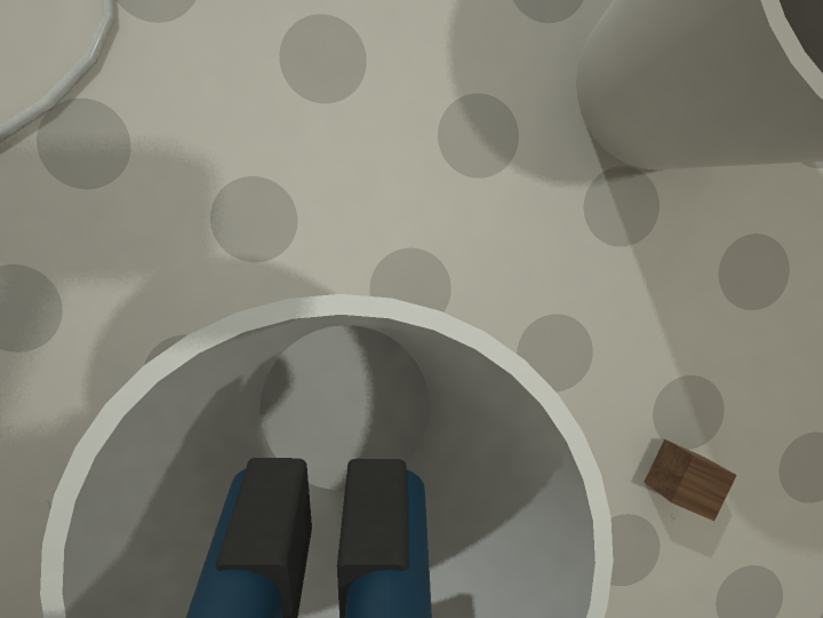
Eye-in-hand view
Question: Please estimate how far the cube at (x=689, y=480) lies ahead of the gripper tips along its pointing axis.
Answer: 2.5 inches along the approach axis.

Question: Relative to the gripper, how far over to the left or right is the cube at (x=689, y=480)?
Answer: Close to 4.2 inches right.

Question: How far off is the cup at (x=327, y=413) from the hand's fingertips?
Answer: The fingertips are 3.5 inches from the cup at (x=327, y=413).

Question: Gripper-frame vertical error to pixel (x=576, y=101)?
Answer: Pixel (x=576, y=101) is 1.6 inches up.

